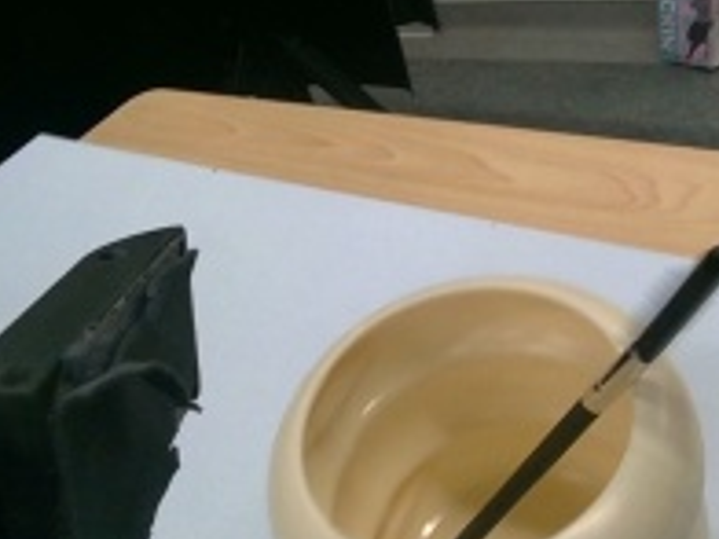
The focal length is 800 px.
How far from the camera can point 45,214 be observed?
1.714ft

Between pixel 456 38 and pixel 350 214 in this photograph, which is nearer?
pixel 350 214

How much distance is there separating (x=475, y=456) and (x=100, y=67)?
1.207m

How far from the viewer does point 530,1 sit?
1.707 m

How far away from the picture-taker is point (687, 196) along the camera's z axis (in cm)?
37.7

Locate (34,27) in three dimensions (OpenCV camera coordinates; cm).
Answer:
(-47.9, -36.0, 120.1)

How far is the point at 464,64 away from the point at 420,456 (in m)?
1.584

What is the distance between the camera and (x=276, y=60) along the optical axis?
1533mm

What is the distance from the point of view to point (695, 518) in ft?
0.540

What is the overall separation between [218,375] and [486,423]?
15.9cm

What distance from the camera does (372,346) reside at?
21.7 centimetres

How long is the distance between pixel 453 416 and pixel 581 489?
4.4cm

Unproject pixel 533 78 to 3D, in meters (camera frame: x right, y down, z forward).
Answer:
(0.359, -0.391, 1.603)

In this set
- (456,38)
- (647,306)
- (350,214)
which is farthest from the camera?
(456,38)

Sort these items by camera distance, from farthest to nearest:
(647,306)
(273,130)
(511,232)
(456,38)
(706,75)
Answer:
(456,38), (706,75), (273,130), (511,232), (647,306)

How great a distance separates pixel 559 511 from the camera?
0.800 feet

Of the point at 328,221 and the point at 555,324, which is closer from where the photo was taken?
the point at 555,324

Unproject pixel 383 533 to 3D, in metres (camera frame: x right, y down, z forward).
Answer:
(0.008, 0.078, 0.238)

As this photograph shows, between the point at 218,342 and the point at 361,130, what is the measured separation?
0.649 feet

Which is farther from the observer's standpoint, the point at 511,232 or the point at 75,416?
the point at 511,232

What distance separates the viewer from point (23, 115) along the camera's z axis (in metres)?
1.207

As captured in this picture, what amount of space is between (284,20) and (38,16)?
1.493 ft

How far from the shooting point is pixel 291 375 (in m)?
0.350
